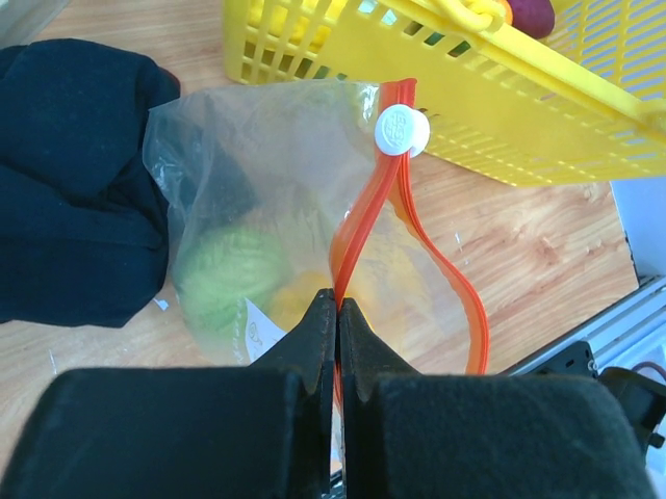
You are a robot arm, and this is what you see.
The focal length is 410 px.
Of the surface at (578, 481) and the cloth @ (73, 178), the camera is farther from the cloth @ (73, 178).
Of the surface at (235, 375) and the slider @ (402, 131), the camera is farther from the slider @ (402, 131).
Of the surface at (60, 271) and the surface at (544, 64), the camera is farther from the surface at (60, 271).
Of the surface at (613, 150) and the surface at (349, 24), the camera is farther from the surface at (613, 150).
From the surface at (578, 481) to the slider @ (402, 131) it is 10.8 cm.
